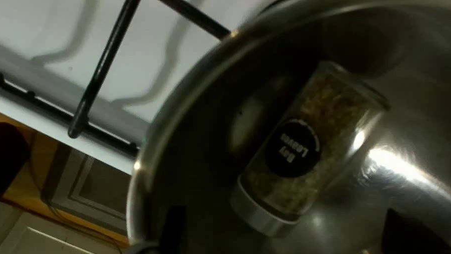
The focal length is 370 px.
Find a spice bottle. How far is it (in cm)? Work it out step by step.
Pixel: (332, 115)
Edge pixels: (252, 228), (357, 83)
Size in pixels = √((357 - 252)² + (228 - 83)²) = 179 px
Actual size ≈ 9.2 cm
Distance = focal length × actual size / size in pixels = 370 × 9.2 / 179 = 19.0 cm
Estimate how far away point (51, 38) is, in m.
0.25
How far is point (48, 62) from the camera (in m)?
0.26
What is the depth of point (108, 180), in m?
1.56
